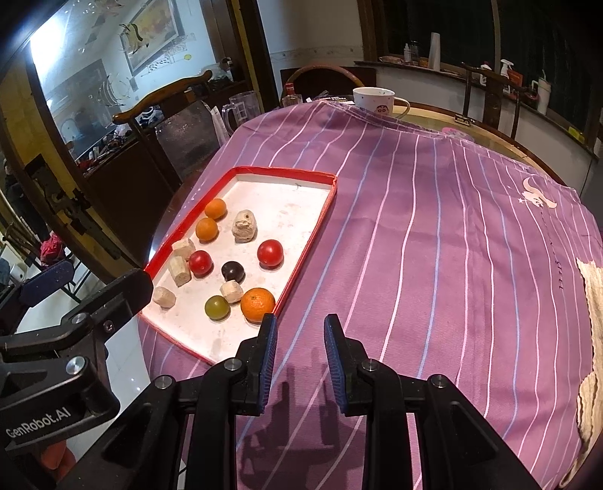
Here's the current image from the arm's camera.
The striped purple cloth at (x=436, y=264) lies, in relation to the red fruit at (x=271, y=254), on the right side of it in the image.
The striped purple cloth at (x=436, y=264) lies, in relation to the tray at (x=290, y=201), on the right side of it in the image.
